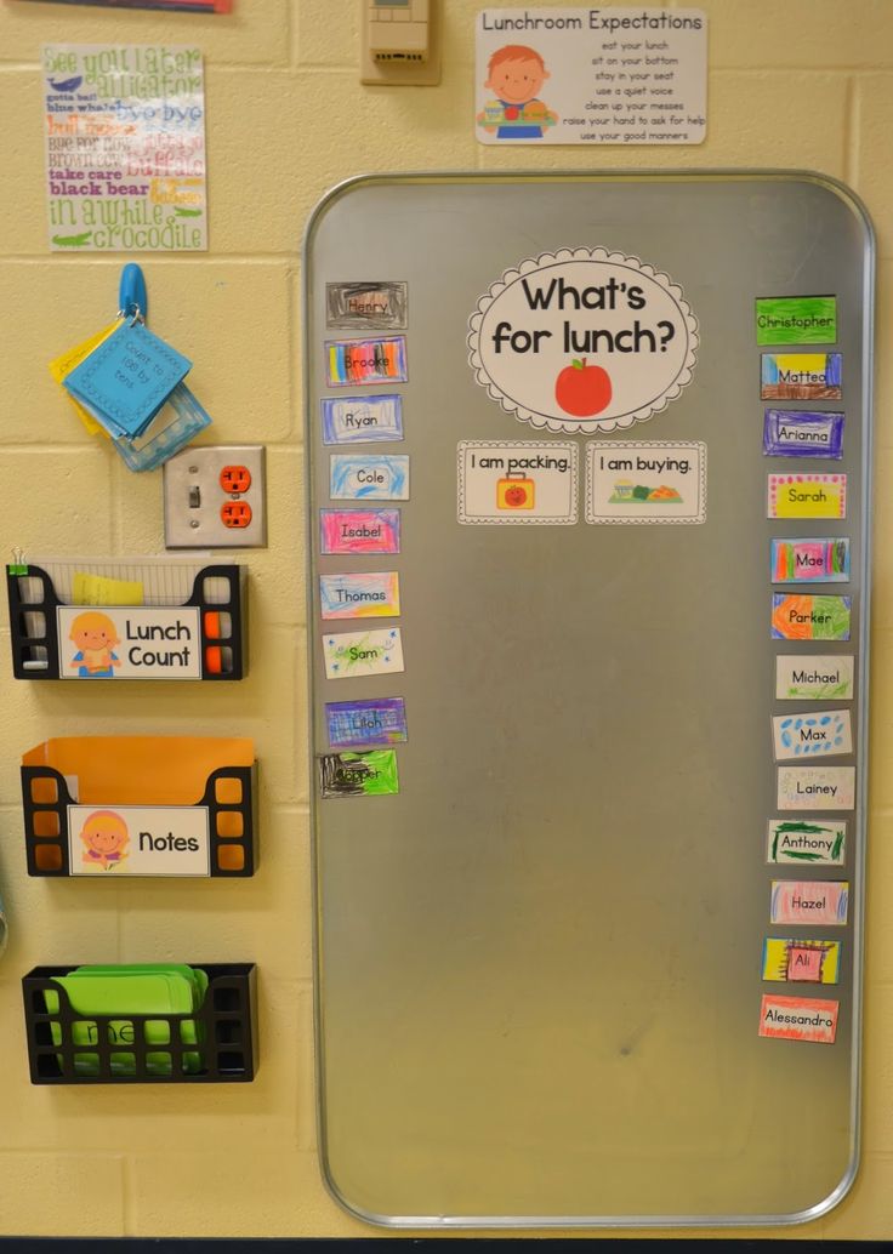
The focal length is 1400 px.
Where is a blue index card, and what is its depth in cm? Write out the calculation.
Pixel: (128, 378)
Edges: (87, 408), (170, 346)
Apparent size = sqrt((170 - 87)^2 + (408 - 346)^2) = 104 px
True size ≈ 11.4 cm
Distance = focal length * true size / apparent size = 1400 * 11.4 / 104 = 153.5 cm
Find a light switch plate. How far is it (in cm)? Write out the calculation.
Pixel: (216, 496)
Edges: (176, 547), (259, 444)
Apparent size = sqrt((259 - 176)^2 + (547 - 444)^2) = 132 px
True size ≈ 15.0 cm
Distance = focal length * true size / apparent size = 1400 * 15.0 / 132 = 159.1 cm
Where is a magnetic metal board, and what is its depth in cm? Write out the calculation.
Pixel: (582, 751)
Edges: (567, 1218), (597, 180)
Apparent size = sqrt((597 - 567)^2 + (1218 - 180)^2) = 1038 px
True size ≈ 119.6 cm
Distance = focal length * true size / apparent size = 1400 * 119.6 / 1038 = 161.3 cm
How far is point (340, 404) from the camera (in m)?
1.583
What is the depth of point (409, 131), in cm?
156.0
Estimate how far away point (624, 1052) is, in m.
1.620
